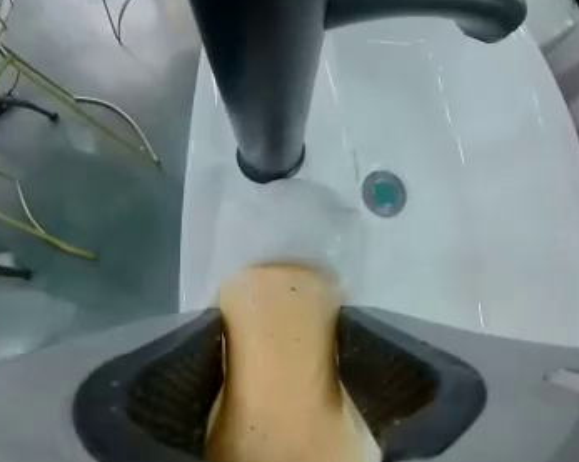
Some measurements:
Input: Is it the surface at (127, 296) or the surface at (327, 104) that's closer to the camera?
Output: surface at (327, 104)
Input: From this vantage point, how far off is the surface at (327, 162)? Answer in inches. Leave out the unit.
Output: 6.8
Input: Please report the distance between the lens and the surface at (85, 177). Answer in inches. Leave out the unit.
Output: 23.5
